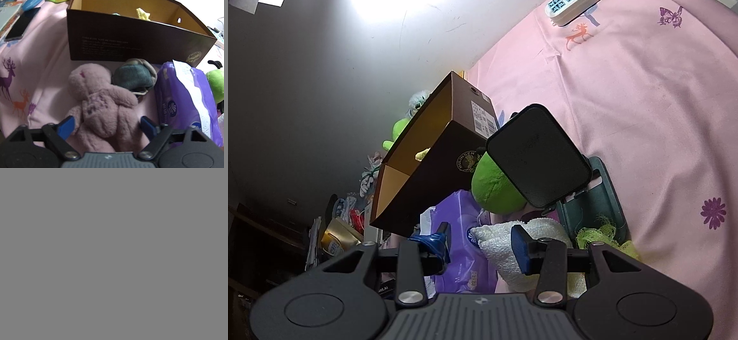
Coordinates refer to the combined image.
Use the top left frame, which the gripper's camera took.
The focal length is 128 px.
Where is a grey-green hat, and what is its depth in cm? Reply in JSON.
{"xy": [135, 78], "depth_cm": 18.2}
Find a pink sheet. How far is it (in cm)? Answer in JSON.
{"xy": [40, 45], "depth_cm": 27.2}
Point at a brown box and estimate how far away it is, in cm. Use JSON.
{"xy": [122, 41], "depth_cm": 20.2}
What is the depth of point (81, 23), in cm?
16.9
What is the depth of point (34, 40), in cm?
27.6
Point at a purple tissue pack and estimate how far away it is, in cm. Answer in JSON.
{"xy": [184, 96], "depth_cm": 15.1}
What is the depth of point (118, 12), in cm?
34.7
